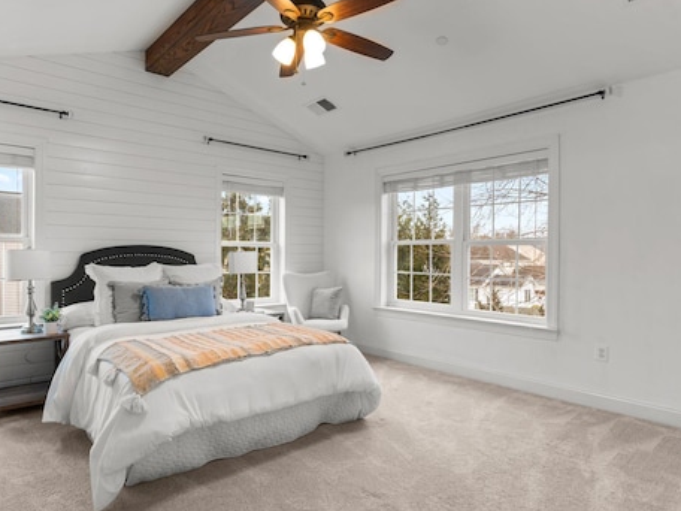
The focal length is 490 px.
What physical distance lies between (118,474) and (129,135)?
3182mm

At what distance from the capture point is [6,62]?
12.1 ft

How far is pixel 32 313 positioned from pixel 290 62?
2661mm

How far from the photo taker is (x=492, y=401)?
402 centimetres

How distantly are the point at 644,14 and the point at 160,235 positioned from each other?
160 inches

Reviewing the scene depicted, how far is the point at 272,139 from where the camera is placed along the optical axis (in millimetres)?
5530

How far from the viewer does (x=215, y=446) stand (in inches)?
107

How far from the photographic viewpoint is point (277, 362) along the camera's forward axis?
9.65 feet

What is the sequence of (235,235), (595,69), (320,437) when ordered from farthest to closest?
(235,235)
(595,69)
(320,437)

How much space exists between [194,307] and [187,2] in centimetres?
230

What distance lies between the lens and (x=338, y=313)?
17.7ft

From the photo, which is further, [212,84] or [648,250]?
[212,84]

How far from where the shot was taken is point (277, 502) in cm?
233

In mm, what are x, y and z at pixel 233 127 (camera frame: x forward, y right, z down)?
(5176, -1156, -1372)

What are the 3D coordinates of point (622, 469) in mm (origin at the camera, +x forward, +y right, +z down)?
(2872, 1526, 1172)

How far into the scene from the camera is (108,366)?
2.71 m

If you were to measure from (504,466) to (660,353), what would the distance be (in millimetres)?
1641

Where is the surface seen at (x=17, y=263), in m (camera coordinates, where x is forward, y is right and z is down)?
(3.35, -2.34, 0.06)

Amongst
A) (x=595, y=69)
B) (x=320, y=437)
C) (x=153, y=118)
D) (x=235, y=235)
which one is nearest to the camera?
(x=320, y=437)

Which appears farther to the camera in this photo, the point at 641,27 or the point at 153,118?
the point at 153,118

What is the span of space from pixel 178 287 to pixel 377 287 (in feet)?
7.87

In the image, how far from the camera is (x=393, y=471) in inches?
107

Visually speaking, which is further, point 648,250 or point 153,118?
point 153,118
